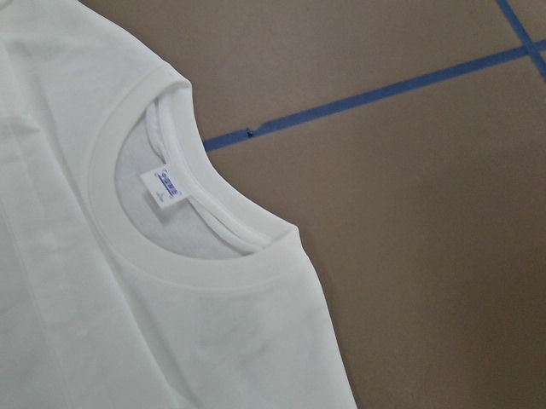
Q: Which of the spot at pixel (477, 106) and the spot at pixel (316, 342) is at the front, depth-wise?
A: The spot at pixel (316, 342)
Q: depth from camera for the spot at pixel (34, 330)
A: Around 10.2 inches
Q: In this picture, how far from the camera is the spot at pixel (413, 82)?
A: Around 13.3 inches
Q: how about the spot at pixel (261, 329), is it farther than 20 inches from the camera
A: Nope
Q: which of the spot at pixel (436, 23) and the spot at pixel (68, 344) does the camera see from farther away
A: The spot at pixel (436, 23)
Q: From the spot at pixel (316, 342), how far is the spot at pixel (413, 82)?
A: Around 9.0 inches
